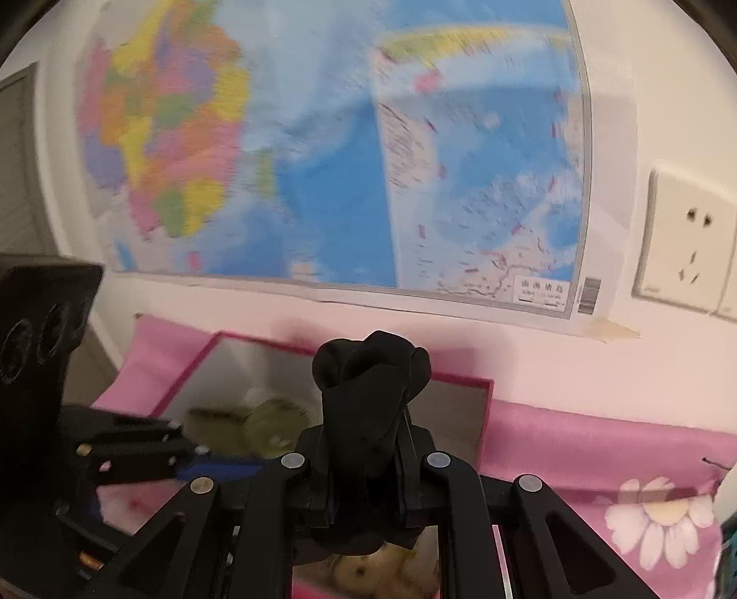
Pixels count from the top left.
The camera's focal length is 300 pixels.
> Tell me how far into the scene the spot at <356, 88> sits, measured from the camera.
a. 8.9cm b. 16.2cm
b
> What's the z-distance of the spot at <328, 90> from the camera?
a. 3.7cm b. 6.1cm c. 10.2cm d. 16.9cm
d
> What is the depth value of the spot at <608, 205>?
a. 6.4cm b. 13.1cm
b
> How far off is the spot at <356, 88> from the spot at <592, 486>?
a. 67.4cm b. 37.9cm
b
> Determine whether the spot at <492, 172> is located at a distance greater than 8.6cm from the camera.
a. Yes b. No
a
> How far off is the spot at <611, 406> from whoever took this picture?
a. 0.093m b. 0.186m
b
